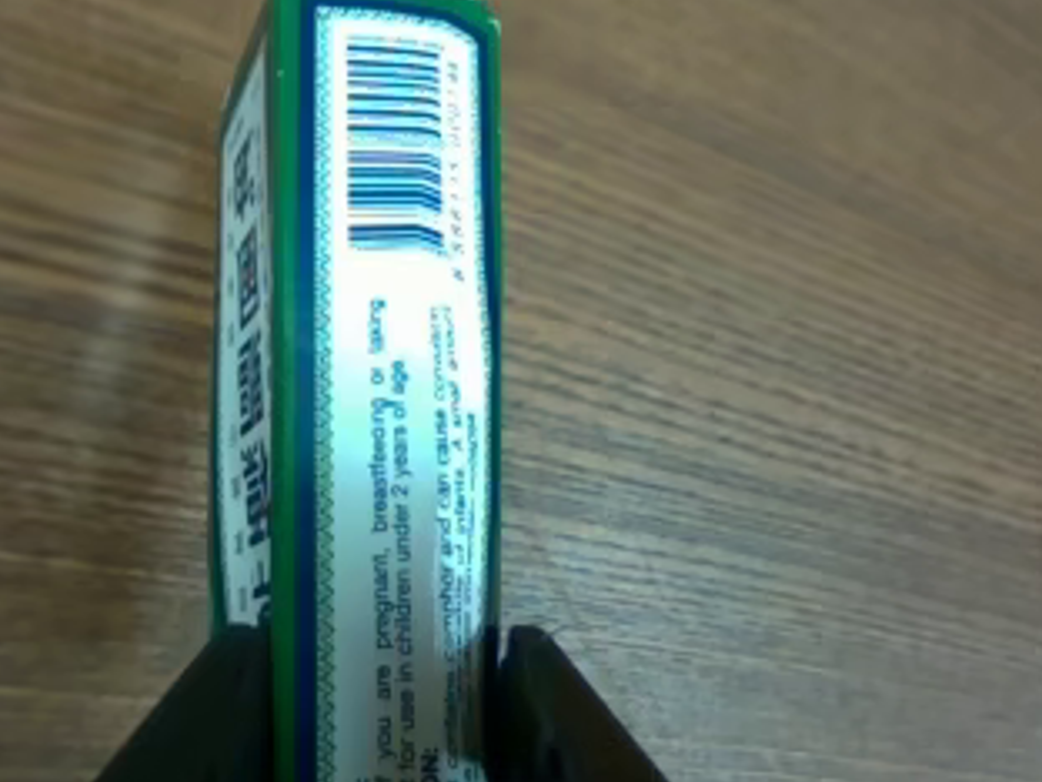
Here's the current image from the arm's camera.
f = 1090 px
Please estimate how far the barcode at (389, 65) lies from the small green-white box at (352, 419). Report lengths in inches. Answer: 1.1 in
Determine the length of the barcode at (389, 65). Report lengths in inches. Answer: 0.7 in
Give me the depth of the small green-white box at (352, 419). Report lengths in inches. Answer: 3.3 in
